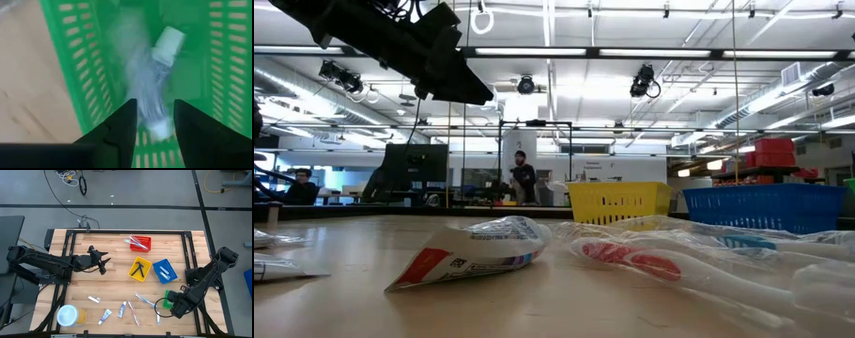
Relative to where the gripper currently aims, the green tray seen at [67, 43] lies 52 mm left and 34 mm up.
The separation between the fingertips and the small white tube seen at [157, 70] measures 38 mm.
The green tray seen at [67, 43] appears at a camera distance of 106 mm.
